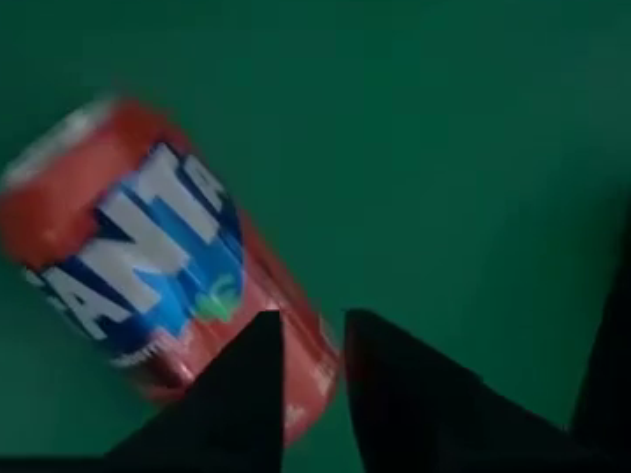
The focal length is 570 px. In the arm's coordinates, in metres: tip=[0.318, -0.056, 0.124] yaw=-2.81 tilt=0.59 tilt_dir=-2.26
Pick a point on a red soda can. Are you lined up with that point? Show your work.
Red soda can: at (129, 234)
Spot straight below the gripper: (192, 299)
Offset right in the image ≈ -0.018 m
Offset up in the image ≈ 0.018 m
Image right, in the arm's axes = (cos(yaw), sin(yaw)) = (cos(-2.81), sin(-2.81)) = (-0.946, -0.326)
Image up, in the arm's axes = (-sin(yaw), cos(yaw)) = (0.326, -0.946)
Move = offset right × image right + offset up × image up = -0.018 × (-0.946, -0.326) + 0.018 × (0.326, -0.946) = (0.023, -0.011) m
Goal = tip + move = (0.318, -0.056) + (0.023, -0.011) = (0.341, -0.067) m
Distance to move = √(0.023² + (-0.011)²) = 0.025 m
Lined up (within 0.02 m)? 0.025 ≥ 0.02, so no
